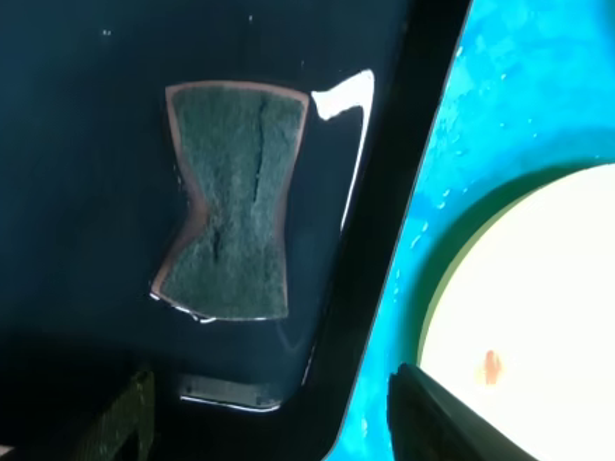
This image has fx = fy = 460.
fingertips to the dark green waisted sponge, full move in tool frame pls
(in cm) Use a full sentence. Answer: Move the gripper 1.7 cm left, 0.2 cm up and 9.2 cm forward.
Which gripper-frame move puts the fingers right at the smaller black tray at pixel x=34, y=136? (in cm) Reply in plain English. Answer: 9.5 cm left, 2.4 cm up and 10.5 cm forward to reach the smaller black tray.
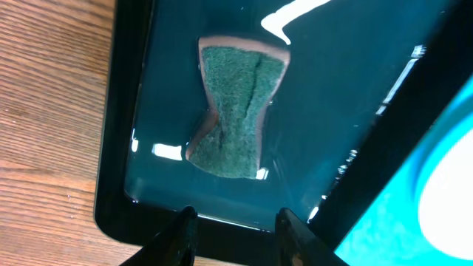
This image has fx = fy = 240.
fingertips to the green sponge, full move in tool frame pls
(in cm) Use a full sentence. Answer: Move the gripper 0.2 cm right, 1.7 cm up and 7.4 cm forward.
